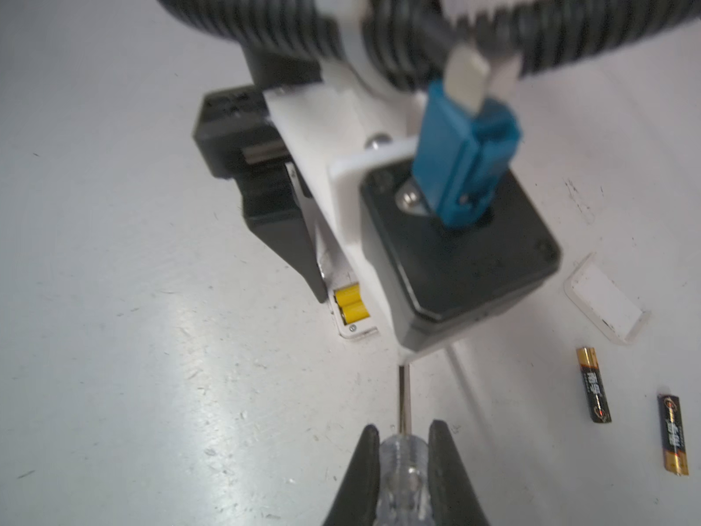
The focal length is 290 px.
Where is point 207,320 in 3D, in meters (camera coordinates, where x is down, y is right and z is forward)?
(0.033, -0.082, 0.188)

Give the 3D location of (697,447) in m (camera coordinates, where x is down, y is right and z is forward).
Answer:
(0.111, 0.223, 0.149)

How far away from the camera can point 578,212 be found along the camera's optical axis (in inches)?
8.26

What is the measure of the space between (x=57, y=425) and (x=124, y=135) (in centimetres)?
17.3

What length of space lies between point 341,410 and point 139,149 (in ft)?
0.707

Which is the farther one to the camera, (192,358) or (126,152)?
(126,152)

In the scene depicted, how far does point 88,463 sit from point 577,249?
32.0 centimetres

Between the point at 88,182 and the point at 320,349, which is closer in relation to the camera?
the point at 320,349

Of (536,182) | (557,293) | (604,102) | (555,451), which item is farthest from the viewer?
(604,102)

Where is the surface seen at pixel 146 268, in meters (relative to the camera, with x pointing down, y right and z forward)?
(0.005, -0.121, 0.201)

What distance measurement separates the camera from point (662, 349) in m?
0.171

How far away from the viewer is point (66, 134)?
0.778 ft

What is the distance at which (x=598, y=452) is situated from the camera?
0.499ft

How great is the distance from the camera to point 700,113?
25.3 cm

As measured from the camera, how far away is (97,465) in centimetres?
16.4

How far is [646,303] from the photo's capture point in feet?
0.600

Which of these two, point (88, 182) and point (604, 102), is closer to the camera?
point (88, 182)

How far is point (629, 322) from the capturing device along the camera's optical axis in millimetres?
178

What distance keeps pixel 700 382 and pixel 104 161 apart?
1.414ft

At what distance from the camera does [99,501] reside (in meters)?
0.159

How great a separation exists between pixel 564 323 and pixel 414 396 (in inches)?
4.50

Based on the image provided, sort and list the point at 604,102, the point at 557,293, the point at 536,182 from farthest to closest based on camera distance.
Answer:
the point at 604,102, the point at 536,182, the point at 557,293

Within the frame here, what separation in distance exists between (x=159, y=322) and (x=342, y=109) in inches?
6.44
